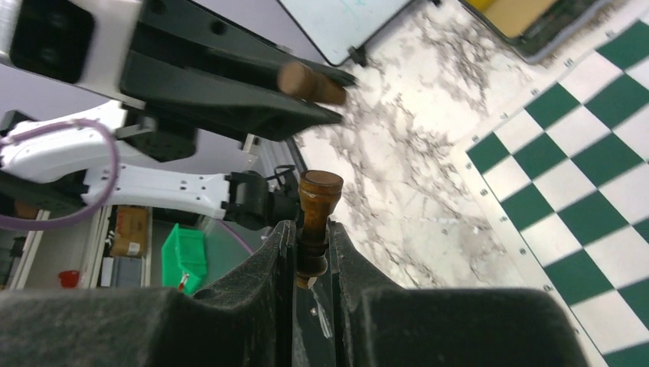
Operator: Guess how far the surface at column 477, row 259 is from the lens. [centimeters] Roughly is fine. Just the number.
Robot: 35
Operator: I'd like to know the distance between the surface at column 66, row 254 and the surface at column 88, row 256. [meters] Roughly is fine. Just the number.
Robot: 0.18
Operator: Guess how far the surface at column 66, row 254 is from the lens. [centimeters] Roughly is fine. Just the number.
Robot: 210
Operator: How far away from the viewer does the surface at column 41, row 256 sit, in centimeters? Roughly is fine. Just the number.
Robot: 201
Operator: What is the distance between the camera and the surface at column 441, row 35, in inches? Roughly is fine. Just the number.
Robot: 18
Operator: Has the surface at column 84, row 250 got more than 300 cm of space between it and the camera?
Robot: no
